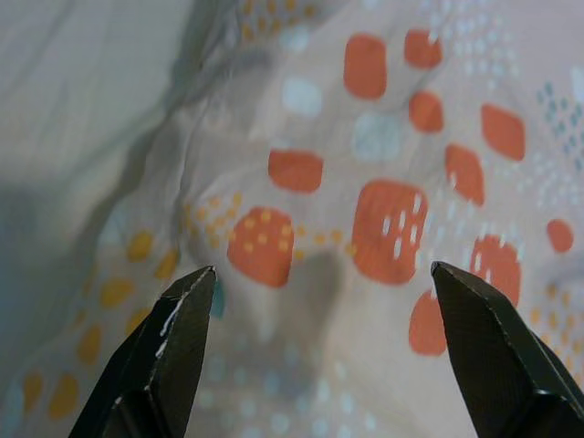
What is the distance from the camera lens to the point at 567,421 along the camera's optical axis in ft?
0.207

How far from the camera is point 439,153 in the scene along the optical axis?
0.169 metres

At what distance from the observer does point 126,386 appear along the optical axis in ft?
0.217

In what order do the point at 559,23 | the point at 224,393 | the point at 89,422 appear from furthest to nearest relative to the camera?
1. the point at 559,23
2. the point at 224,393
3. the point at 89,422

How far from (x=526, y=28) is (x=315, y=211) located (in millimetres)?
175

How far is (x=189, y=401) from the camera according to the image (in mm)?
86

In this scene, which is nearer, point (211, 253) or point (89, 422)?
point (89, 422)

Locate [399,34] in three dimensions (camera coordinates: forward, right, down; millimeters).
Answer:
(184, 53, -93)

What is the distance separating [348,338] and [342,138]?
8.4cm

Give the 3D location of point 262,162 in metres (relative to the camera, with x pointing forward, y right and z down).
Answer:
(0.148, -0.012, -0.023)

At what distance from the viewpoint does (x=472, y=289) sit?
0.090 meters

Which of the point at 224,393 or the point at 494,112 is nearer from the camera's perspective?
the point at 224,393

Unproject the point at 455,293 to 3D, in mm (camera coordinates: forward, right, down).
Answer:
(98, 43, 19)

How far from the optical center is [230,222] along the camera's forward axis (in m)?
0.139

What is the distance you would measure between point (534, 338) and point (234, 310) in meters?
0.092

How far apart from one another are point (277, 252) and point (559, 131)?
0.169 m

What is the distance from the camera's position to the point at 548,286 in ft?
0.556

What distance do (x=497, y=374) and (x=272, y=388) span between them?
0.083m

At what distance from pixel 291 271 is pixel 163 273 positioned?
0.162 feet

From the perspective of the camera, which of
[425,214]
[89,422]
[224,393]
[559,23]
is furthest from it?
[559,23]

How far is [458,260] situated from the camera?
0.156 m

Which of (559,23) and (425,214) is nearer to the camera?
(425,214)

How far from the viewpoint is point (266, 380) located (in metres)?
0.135
